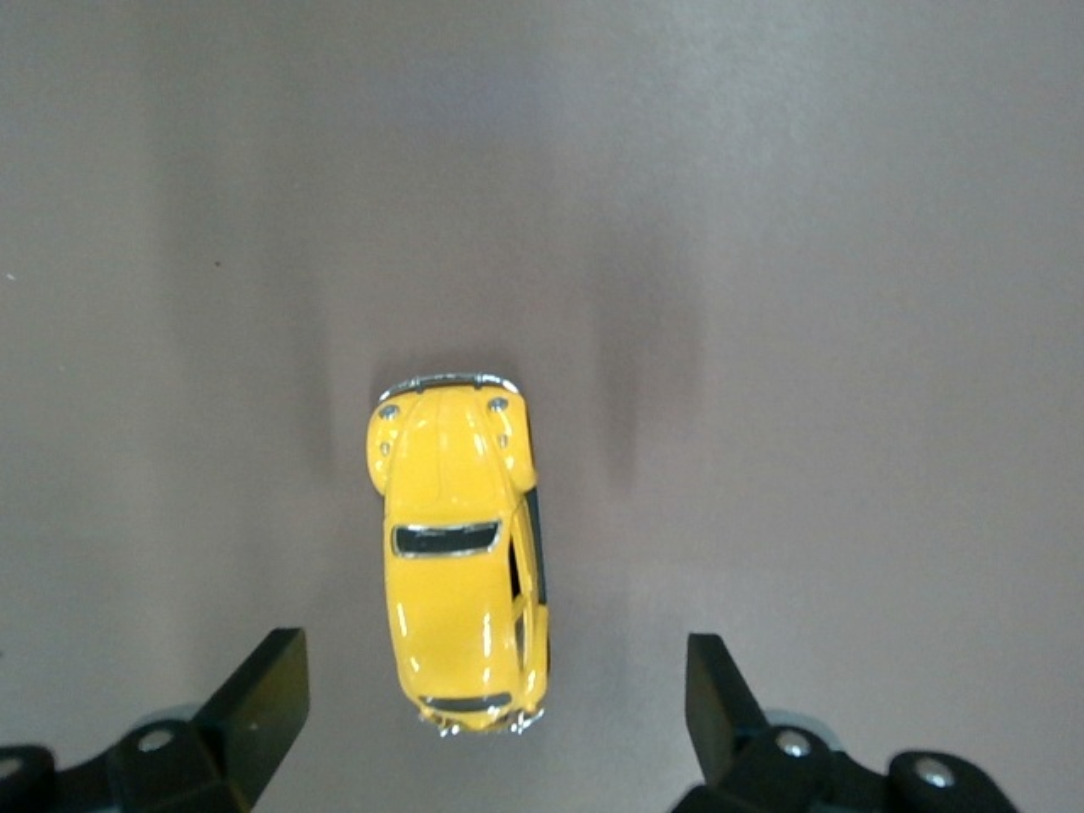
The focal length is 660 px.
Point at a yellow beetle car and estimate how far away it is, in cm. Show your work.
Location: (449, 456)
Opposite edges: (439, 375), (487, 730)
Apparent size = sqrt((487 - 439)^2 + (730 - 375)^2) = 358 px
Physical size: about 9.9 cm
Depth = focal length * physical size / apparent size = 660 * 9.9 / 358 = 18.3 cm
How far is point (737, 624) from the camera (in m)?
0.196
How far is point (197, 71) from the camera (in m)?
0.177
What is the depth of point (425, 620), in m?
0.168
